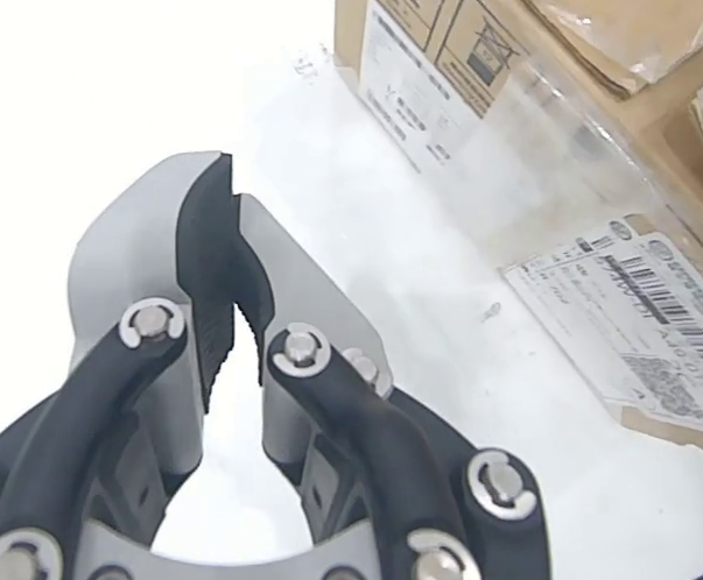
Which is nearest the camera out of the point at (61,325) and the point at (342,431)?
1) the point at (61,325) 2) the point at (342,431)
2
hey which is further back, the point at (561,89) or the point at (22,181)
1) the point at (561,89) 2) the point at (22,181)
2
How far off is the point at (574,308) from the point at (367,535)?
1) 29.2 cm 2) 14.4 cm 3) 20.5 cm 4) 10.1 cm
3
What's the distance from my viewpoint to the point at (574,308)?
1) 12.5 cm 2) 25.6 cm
2
